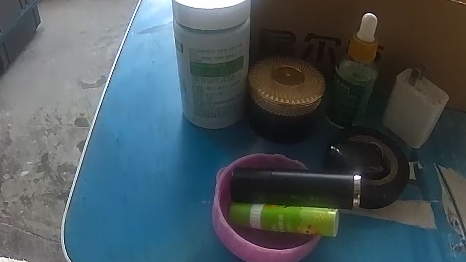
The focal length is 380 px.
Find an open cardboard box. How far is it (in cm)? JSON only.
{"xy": [396, 34], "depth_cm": 25.8}
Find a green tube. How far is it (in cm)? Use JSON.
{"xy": [282, 219], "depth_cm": 21.2}
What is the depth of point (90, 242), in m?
0.24
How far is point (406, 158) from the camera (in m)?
0.26
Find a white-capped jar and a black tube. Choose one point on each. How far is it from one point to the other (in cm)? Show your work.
White-capped jar: pixel (211, 49), depth ≈ 23.5 cm
Black tube: pixel (296, 187), depth ≈ 21.3 cm
Offset in the image plane ≈ 9.9 cm
Depth offset = 23.5 − 21.3 = 2.2 cm
Total distance = √(offset in the image plane² + depth offset²) = √(9.9² + 2.2²) = 10.1 cm
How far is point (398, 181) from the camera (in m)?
0.24
